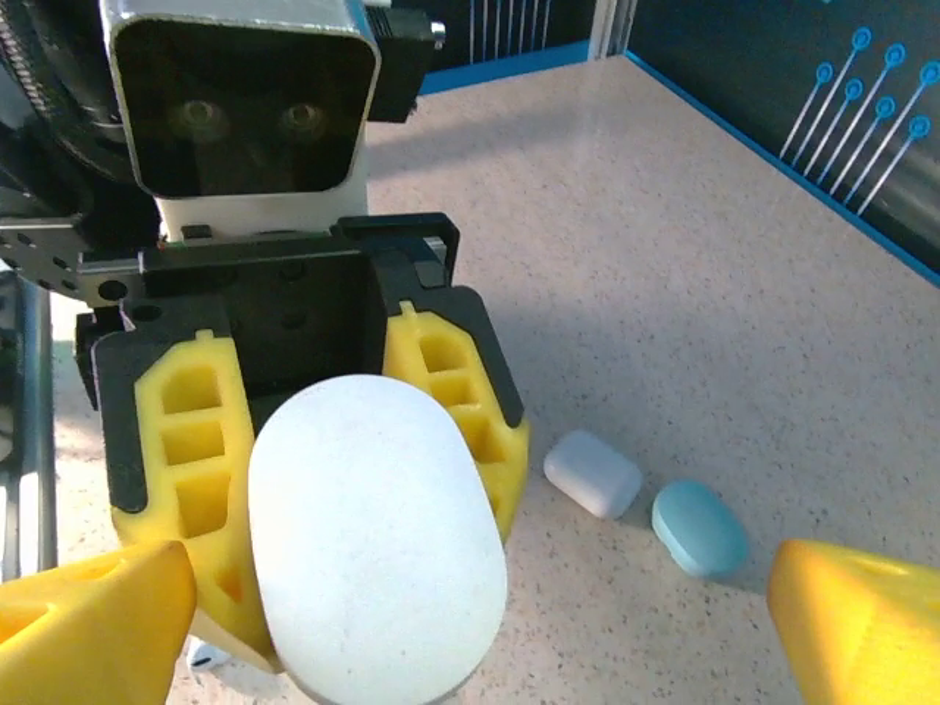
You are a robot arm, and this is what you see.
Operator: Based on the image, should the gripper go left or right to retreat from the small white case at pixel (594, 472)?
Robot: Left
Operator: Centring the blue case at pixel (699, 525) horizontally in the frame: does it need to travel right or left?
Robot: Left
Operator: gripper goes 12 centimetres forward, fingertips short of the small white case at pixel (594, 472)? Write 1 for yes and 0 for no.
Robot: 1
